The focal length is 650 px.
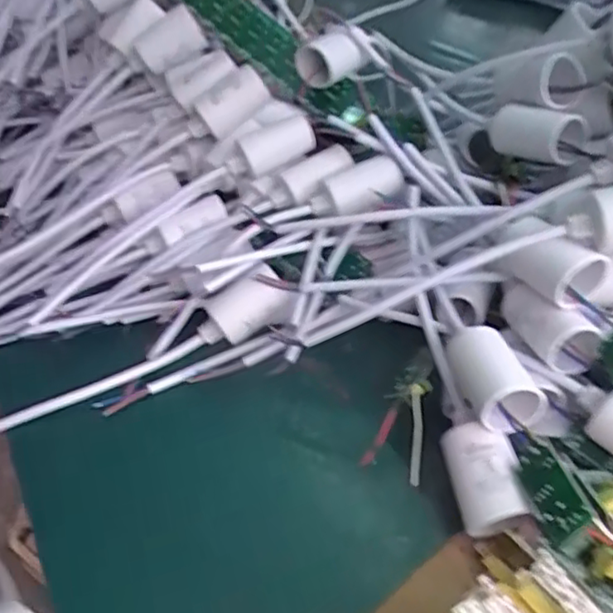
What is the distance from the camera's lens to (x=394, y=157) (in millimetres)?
372

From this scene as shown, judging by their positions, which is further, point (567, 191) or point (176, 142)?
point (176, 142)

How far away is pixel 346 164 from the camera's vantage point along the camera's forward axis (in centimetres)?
39.0

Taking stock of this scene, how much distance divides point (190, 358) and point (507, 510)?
19.2 cm

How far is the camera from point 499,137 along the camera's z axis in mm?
358

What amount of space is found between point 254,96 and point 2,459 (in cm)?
32.0

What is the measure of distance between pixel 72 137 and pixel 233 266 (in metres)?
0.23

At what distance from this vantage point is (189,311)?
37.8 centimetres

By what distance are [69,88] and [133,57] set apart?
0.427 ft

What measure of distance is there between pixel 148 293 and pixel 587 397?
26.3 centimetres

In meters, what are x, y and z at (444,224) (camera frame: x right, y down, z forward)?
(0.072, -0.043, 0.344)

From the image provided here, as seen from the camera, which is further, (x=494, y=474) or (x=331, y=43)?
(x=331, y=43)

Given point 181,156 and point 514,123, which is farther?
point 181,156

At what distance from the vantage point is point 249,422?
1.265 feet

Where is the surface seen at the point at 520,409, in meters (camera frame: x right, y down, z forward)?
(0.092, 0.045, 0.283)

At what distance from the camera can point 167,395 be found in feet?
1.22

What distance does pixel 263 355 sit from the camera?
0.37 meters

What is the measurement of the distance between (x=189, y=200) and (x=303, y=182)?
0.242 feet

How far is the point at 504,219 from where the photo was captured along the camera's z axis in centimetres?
31.7

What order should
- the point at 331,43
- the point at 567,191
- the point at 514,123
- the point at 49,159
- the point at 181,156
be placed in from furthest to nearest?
the point at 49,159 > the point at 181,156 > the point at 331,43 > the point at 514,123 > the point at 567,191

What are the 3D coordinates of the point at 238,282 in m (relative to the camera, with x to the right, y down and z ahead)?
(-0.038, -0.013, 0.371)

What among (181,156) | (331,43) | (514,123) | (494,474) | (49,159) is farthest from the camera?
(49,159)

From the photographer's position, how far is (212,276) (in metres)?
0.36
